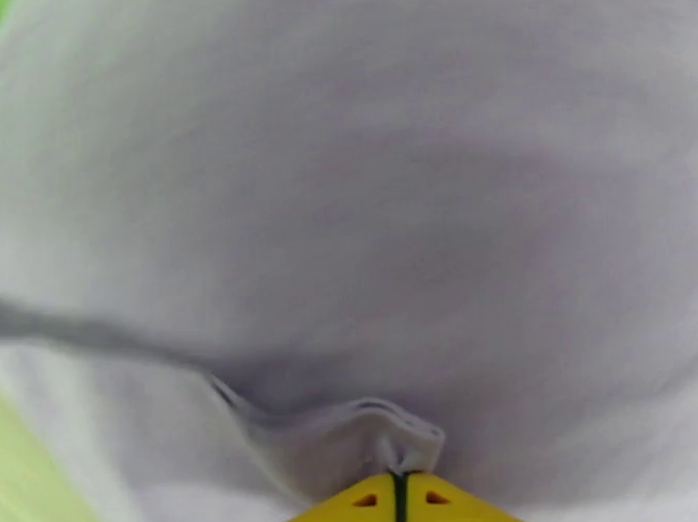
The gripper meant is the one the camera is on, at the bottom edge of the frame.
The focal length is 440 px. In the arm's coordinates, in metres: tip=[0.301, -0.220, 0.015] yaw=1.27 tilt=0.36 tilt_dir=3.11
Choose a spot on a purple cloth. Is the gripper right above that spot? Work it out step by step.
Purple cloth: pixel (372, 439)
Going straight down, the gripper lands at: (398, 481)
Error right in the image ≈ -0.005 m
Error up in the image ≈ 0.015 m
Image right, in the arm's axes = (cos(yaw), sin(yaw)) = (cos(1.27), sin(1.27)) = (0.296, 0.955)
Image up, in the arm's axes = (-sin(yaw), cos(yaw)) = (-0.955, 0.296)
Move = error right × image right + error up × image up = -0.005 × (0.296, 0.955) + 0.015 × (-0.955, 0.296) = (-0.016, 0.000) m
Goal = tip + move = (0.301, -0.220) + (-0.016, 0.000) = (0.285, -0.220) m
Distance to move = √((-0.016)² + 0.000²) = 0.016 m
Lined up (within 0.02 m)? 0.016 < 0.02, so yes
